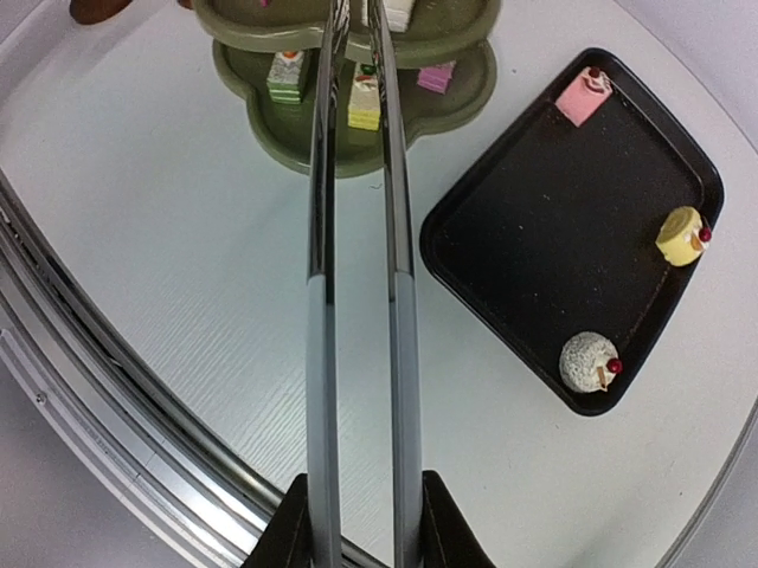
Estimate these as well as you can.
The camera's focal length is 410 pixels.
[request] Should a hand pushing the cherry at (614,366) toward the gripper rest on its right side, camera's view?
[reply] Yes.
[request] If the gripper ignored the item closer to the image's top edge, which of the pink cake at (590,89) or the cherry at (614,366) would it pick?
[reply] The cherry.
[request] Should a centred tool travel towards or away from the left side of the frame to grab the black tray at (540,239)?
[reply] Away from.
